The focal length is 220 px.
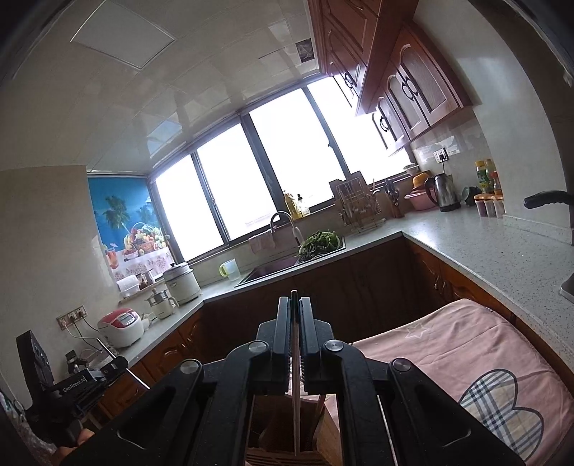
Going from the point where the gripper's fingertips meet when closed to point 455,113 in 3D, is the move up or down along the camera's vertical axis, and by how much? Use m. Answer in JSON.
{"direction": "up", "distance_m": 0.541}

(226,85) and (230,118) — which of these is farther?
(230,118)

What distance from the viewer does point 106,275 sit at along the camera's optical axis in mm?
1257

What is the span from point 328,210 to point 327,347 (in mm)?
1718

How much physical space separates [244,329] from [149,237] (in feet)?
4.75

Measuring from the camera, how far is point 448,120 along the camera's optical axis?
0.68 meters

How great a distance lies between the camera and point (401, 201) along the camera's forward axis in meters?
1.50

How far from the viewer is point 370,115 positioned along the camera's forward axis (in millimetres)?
1518

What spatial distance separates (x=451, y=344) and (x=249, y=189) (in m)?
2.03

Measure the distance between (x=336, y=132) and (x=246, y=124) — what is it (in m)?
0.87

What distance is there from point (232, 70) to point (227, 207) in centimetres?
132.1

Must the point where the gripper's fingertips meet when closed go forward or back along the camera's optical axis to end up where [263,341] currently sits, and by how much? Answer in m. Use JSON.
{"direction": "back", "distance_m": 0.048}

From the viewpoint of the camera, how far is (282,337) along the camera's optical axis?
0.279 ft

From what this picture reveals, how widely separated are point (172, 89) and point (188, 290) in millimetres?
1553

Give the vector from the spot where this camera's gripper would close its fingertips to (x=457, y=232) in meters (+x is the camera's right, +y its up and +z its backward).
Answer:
(0.691, 0.094, -0.604)

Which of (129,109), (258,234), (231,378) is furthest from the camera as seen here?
(258,234)

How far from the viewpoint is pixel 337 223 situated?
1724 millimetres

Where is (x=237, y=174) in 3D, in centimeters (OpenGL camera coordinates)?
(-53.8, 70.5, -205.6)

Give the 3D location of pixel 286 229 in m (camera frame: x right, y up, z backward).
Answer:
(-0.048, 0.137, -1.826)

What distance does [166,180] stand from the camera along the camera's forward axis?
7.239 ft

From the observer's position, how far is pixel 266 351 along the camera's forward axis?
0.247 feet

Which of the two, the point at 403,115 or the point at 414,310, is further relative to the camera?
the point at 414,310

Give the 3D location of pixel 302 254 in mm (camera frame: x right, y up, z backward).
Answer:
(72, -61, -1535)

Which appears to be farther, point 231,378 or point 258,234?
point 258,234

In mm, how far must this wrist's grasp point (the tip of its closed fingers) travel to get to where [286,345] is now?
48

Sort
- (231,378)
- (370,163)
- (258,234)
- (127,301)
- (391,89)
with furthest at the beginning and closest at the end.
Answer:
(258,234) → (370,163) → (127,301) → (391,89) → (231,378)

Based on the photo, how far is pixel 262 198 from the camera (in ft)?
6.75
